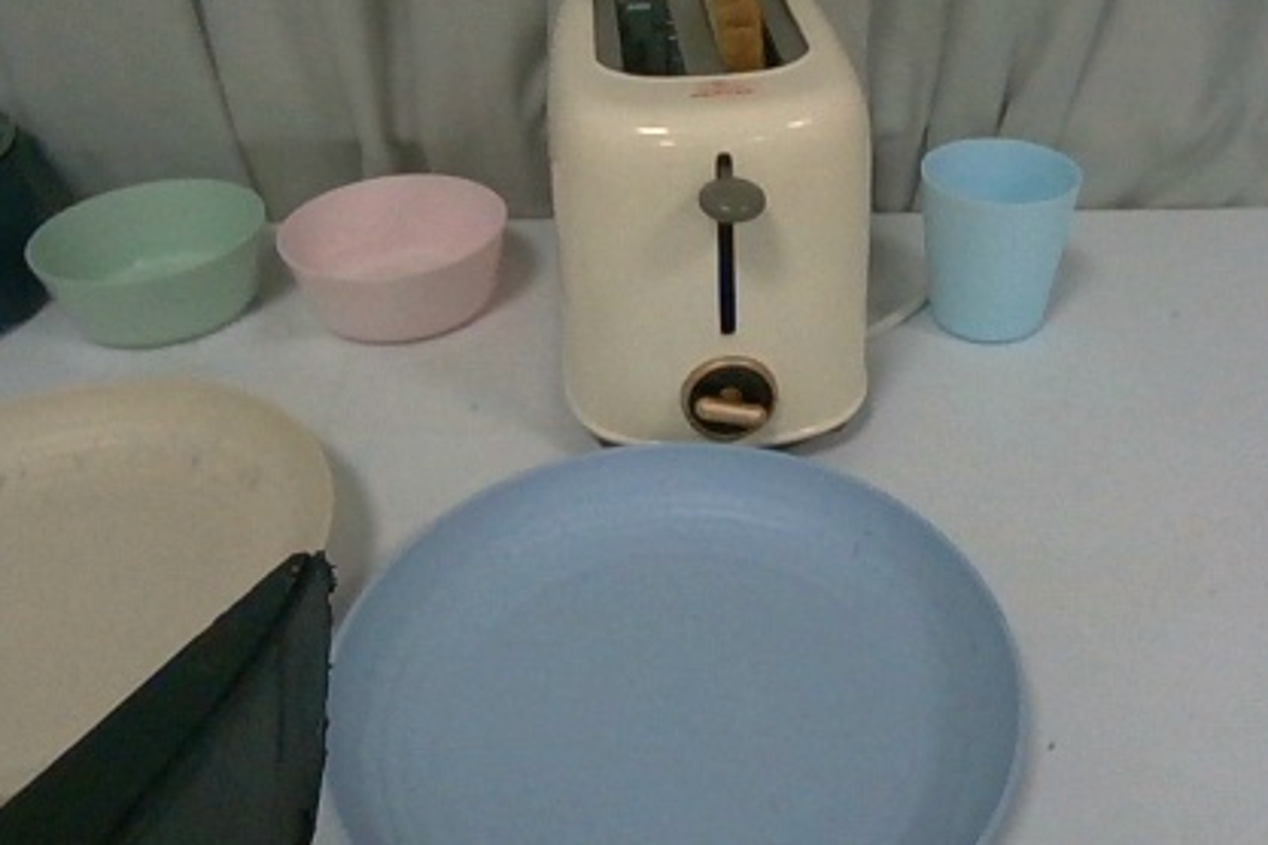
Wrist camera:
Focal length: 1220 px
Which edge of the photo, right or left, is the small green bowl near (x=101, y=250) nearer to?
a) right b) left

b) left

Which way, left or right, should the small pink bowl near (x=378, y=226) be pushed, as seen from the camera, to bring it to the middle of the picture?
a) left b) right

b) right

